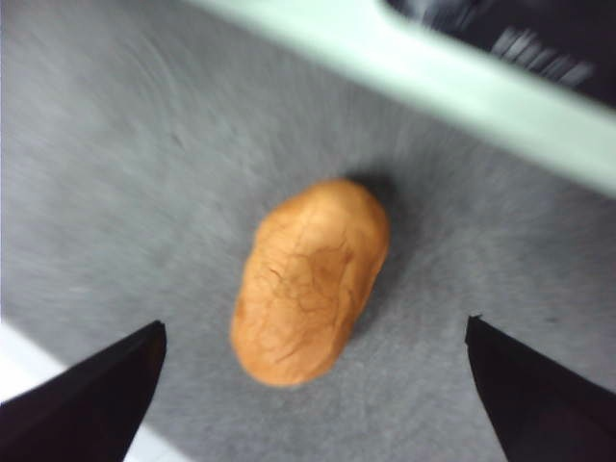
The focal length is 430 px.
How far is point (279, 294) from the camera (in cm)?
16.9
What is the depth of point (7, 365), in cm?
25.5
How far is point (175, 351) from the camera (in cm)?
22.9
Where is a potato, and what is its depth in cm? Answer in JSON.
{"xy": [315, 260], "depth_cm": 16.6}
